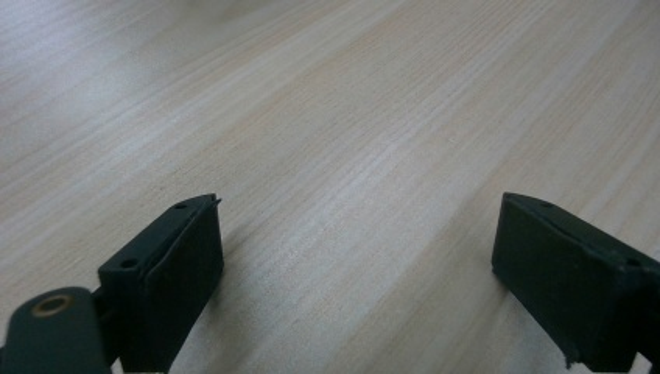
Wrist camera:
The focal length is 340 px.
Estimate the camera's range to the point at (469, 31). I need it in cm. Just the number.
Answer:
15.4
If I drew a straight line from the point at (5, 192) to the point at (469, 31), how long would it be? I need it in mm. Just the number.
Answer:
192
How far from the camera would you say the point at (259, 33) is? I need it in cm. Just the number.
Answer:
15.3
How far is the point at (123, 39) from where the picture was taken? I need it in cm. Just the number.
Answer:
15.1
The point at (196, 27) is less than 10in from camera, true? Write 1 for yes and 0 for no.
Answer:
1
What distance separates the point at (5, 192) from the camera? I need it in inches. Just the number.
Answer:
4.5
